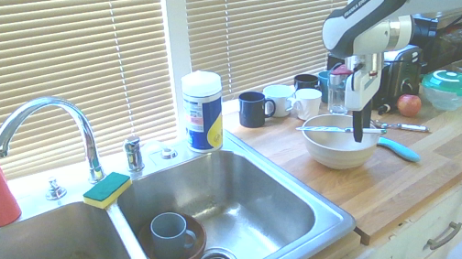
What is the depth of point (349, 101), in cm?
80.1
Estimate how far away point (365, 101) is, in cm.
82.5
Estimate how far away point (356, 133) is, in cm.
86.3
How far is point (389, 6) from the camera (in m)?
0.569
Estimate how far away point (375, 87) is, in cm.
90.1
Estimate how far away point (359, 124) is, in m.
0.848
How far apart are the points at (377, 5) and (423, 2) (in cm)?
7.0
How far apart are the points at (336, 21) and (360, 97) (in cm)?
18.9
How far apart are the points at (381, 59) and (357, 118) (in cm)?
14.4
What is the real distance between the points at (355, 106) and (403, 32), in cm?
18.2
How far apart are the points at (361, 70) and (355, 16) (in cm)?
21.1
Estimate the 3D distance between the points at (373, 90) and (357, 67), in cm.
11.8
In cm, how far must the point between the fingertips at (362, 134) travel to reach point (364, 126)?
4.0
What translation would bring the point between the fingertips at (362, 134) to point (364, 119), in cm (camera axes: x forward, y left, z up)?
2.6, -1.5, 3.5
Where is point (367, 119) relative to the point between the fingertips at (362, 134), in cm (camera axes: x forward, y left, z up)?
2.2, -2.1, 3.6
